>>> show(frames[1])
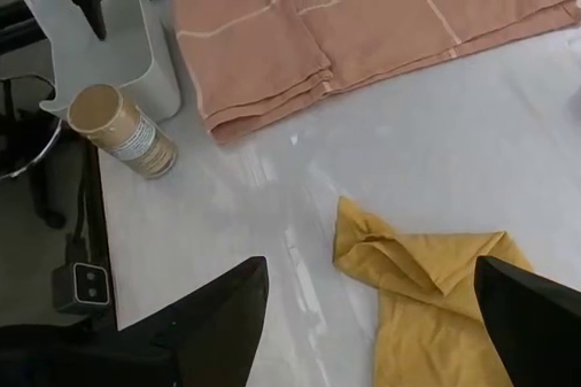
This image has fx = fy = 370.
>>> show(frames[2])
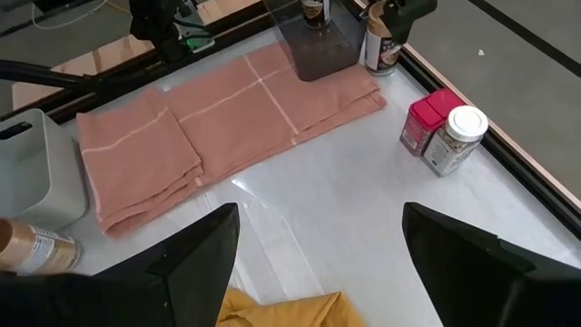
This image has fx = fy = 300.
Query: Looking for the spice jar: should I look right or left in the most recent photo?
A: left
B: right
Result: B
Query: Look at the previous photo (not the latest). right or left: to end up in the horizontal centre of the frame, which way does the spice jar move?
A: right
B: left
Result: A
